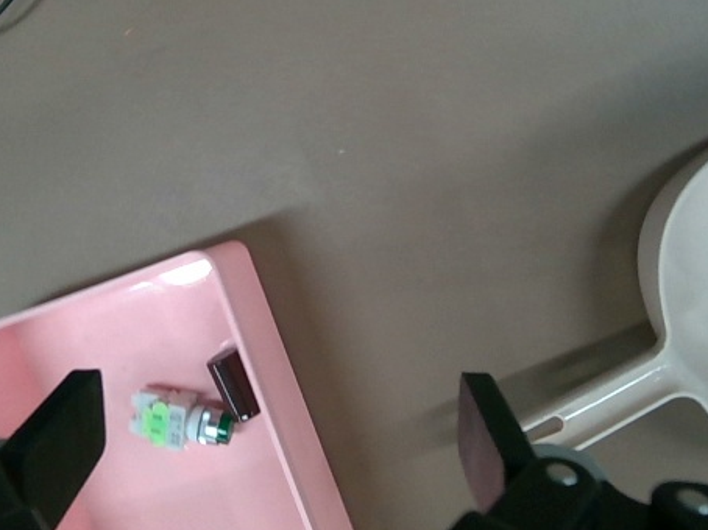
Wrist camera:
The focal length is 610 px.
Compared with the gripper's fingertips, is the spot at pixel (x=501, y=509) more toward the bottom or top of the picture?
bottom
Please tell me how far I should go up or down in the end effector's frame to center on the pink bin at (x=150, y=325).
down: 8.7 cm
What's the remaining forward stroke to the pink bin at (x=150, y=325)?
32.8 cm
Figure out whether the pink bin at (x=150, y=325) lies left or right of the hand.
left
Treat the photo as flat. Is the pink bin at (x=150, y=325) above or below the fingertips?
above
